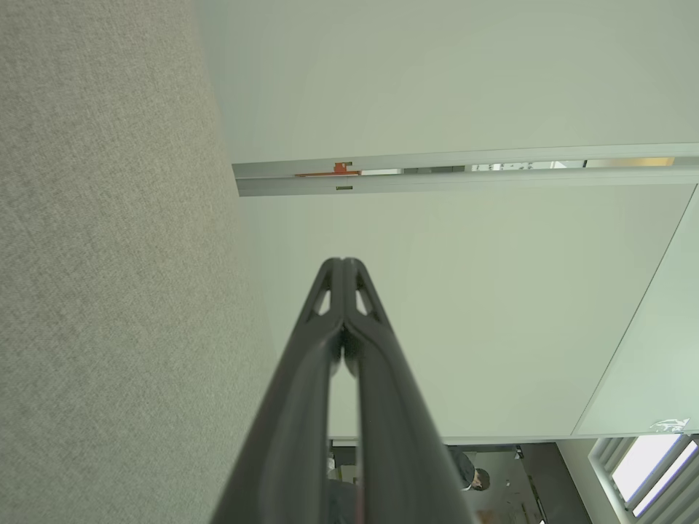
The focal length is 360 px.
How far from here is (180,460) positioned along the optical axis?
10.56 inches

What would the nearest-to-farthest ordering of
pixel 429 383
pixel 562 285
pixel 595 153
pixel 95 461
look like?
pixel 95 461, pixel 595 153, pixel 562 285, pixel 429 383

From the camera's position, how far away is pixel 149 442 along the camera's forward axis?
233 mm

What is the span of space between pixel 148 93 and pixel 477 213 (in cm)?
70.5

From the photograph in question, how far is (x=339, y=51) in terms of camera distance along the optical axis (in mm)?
611

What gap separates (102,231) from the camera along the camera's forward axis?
7.56 inches

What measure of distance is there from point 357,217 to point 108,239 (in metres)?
0.631

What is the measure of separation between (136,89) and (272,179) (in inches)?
20.88

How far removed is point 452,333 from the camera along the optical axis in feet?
3.296

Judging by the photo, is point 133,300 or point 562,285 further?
point 562,285

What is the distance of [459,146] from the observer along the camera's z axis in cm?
71.1

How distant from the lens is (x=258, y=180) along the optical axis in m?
0.750

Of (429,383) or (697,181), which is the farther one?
(429,383)

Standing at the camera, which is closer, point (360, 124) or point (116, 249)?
point (116, 249)

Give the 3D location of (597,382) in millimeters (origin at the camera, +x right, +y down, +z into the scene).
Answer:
(772, 376, 1132)

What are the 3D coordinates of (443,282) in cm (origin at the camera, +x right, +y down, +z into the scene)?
(23.6, 4.9, 90.3)

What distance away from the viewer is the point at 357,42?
1.981 feet

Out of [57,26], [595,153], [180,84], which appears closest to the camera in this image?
[57,26]

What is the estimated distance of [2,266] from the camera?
0.136 meters

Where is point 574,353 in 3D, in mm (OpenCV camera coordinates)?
(648, 263, 1051)

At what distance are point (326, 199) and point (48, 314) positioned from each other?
0.644 m

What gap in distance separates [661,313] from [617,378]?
0.260 metres

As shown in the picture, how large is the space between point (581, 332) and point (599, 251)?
27.1 cm
